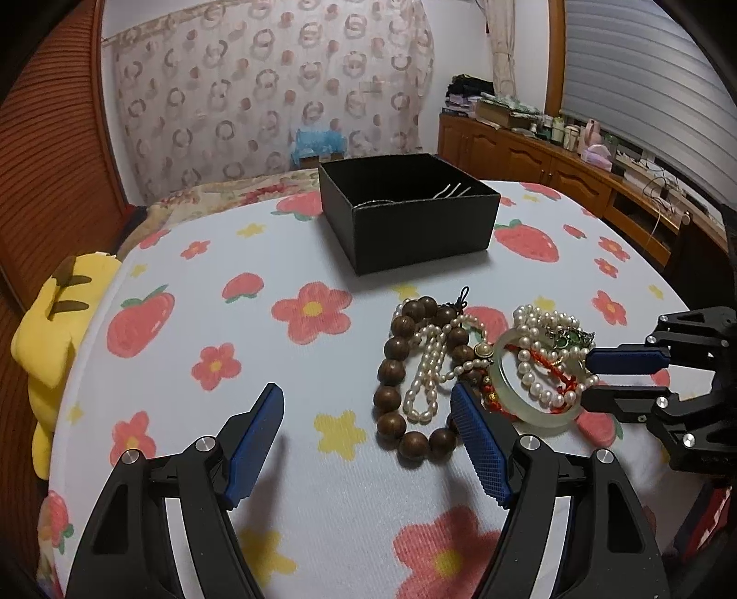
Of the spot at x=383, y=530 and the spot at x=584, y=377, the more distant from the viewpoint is the spot at x=584, y=377.
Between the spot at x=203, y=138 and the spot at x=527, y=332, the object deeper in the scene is the spot at x=203, y=138.
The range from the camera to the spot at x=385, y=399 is 13.3 cm.
